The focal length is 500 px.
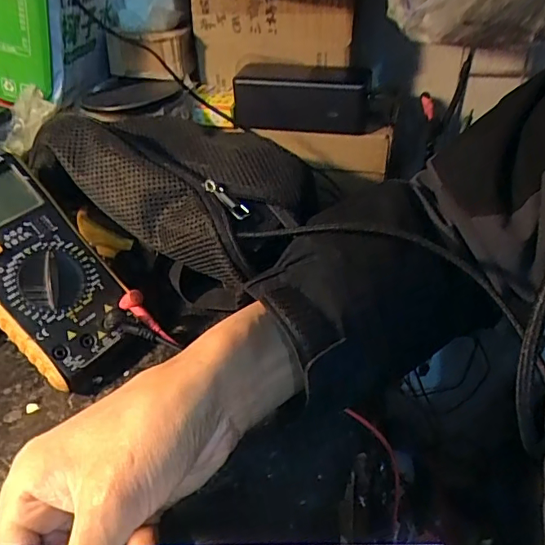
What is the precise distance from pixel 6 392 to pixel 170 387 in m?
0.187

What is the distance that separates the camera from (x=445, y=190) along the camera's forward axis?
0.351m

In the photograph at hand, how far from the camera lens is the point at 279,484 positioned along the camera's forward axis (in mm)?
282

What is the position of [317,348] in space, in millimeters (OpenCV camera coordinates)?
(24, 41, 266)

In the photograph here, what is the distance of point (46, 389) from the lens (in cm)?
34.2

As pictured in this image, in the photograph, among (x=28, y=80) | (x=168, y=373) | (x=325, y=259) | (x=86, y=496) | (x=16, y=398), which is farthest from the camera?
(x=28, y=80)

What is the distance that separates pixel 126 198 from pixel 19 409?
162 mm

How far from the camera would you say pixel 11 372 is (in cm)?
36.2

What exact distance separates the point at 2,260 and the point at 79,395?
0.341ft

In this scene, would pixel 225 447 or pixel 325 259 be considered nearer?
pixel 225 447

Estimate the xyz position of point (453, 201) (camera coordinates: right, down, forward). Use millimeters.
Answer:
(127, -50, 347)

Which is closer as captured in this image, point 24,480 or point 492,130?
point 24,480

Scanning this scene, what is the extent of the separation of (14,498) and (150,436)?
0.222 ft

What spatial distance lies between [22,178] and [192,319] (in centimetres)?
16.2

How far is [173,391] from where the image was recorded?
0.224 meters

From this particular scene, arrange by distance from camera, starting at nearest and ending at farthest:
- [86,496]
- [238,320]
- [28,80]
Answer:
[86,496], [238,320], [28,80]

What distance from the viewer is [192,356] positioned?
0.244 metres

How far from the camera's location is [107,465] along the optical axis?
203 millimetres

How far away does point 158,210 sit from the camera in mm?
353

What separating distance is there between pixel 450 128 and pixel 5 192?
38.6cm

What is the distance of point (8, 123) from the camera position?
447 mm

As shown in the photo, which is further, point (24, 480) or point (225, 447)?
point (225, 447)

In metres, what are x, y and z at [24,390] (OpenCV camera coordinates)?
(-0.174, 0.083, 0.347)
